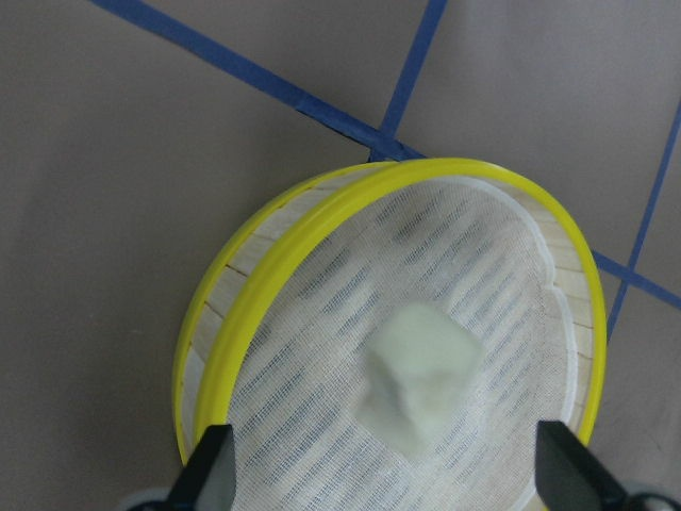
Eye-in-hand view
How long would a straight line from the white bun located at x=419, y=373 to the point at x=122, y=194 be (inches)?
About 6 inches.
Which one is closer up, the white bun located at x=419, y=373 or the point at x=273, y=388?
Going with the point at x=273, y=388.
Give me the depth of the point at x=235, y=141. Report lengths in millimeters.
That's 223 millimeters.
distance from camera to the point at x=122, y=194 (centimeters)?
It's 20 centimeters away.
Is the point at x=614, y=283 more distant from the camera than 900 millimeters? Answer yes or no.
no
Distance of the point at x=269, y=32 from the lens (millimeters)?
The camera is 223 millimeters from the point at x=269, y=32.
